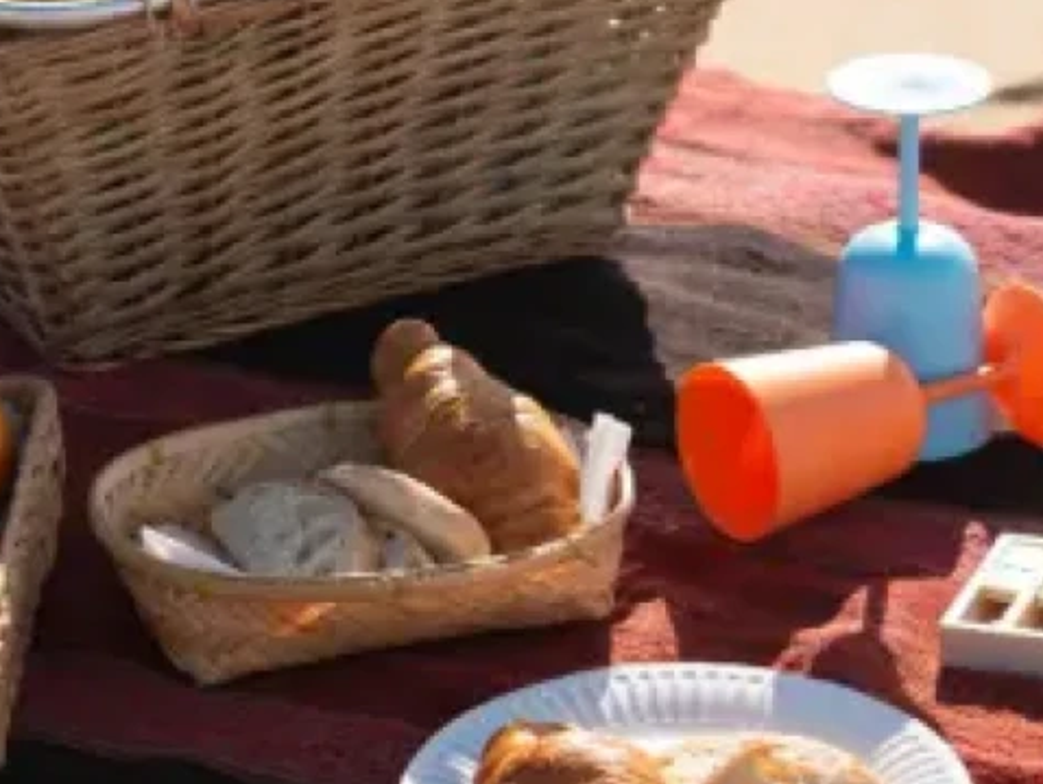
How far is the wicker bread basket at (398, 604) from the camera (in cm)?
278.1
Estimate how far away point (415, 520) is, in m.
2.795
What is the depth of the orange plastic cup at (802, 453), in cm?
295.1
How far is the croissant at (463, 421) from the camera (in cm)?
283.2
